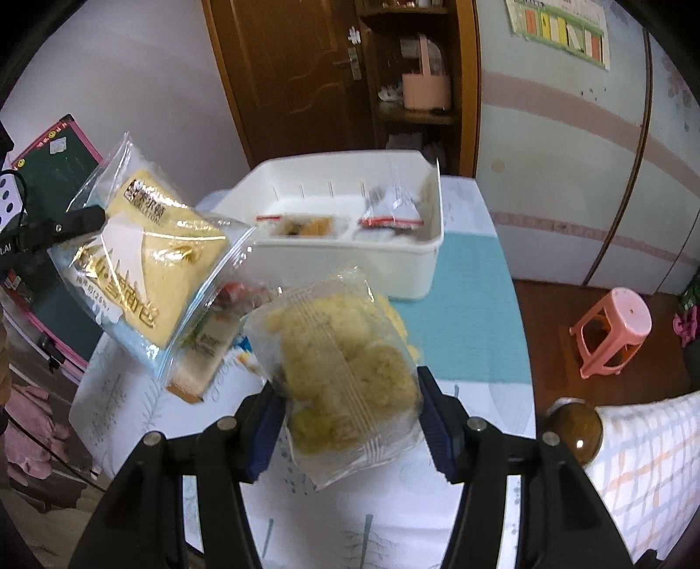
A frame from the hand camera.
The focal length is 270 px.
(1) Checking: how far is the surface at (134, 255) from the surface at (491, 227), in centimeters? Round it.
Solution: 44 centimetres.
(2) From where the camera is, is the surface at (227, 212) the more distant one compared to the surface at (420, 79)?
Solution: No.
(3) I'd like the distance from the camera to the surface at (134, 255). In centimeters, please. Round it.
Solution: 13 centimetres.
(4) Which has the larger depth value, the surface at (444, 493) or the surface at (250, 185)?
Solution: The surface at (250, 185).
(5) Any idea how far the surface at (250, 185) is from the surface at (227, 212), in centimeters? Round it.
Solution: 8 centimetres.
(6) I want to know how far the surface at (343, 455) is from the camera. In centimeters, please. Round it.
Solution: 8 centimetres.
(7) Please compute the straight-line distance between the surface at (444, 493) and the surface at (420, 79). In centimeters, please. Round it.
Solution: 106 centimetres.
